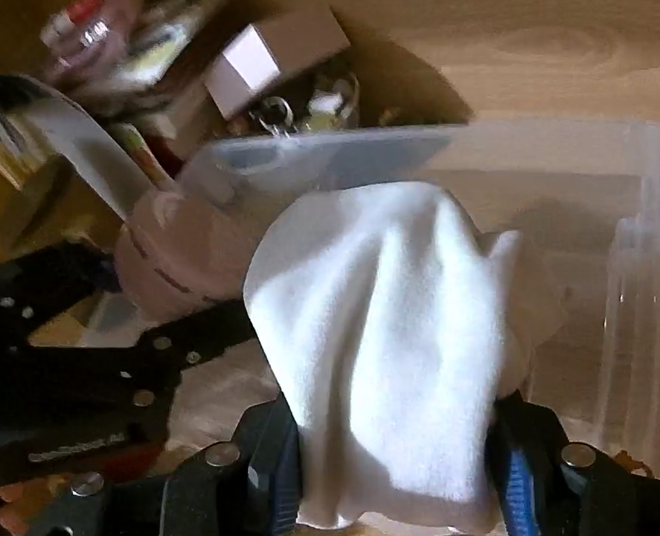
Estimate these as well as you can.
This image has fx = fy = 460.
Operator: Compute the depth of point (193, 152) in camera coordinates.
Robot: 30.6 centimeters.
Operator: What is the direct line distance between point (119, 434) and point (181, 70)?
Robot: 22.8 centimeters.
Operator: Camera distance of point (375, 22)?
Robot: 26.8 centimeters.
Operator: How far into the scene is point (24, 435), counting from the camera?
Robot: 10.6 centimeters.
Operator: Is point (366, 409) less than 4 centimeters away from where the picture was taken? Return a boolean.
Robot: False
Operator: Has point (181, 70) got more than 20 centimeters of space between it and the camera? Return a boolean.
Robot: True
